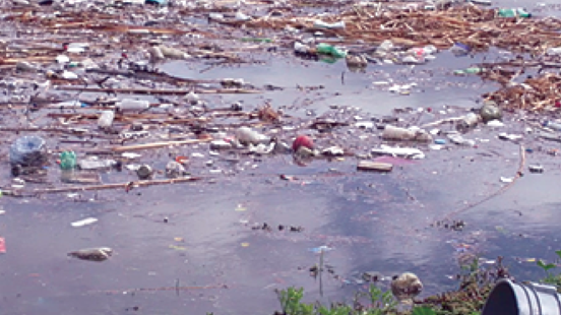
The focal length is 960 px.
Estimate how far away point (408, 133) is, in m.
7.582
